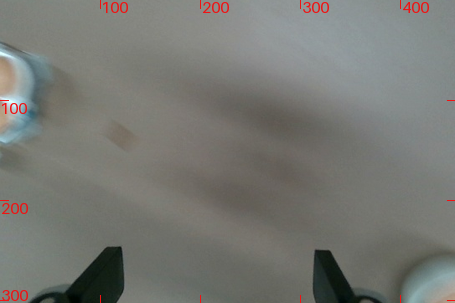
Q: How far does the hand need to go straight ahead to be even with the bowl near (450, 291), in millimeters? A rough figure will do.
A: 107
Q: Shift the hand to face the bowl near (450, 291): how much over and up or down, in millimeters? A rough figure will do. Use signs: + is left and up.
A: -194, -89
